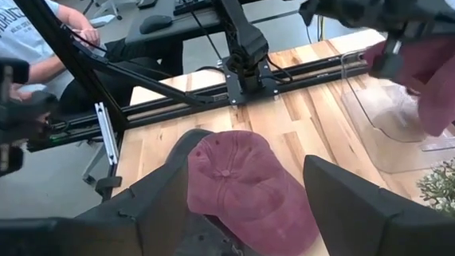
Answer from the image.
- fingertip plane to the hat at pixel [245, 191]: 26 centimetres.
- up-down alignment to the hat at pixel [245, 191], tool frame: Down by 20 centimetres.
